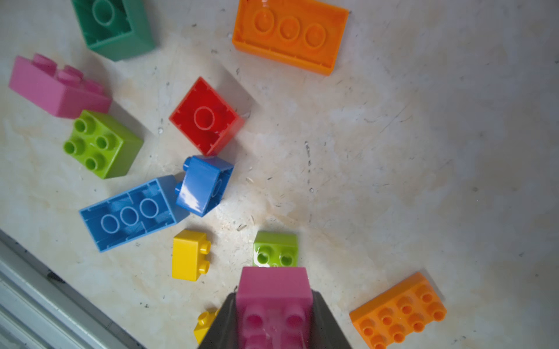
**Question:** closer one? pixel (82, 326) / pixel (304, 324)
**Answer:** pixel (304, 324)

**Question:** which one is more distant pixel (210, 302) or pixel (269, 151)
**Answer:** pixel (210, 302)

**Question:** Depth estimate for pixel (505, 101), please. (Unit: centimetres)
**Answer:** 12.6

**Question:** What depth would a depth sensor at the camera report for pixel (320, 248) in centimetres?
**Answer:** 15.2

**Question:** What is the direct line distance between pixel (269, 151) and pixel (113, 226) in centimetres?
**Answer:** 12.5

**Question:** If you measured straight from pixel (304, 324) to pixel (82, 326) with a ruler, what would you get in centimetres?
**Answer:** 23.3

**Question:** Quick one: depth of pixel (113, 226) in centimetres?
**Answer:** 14.3

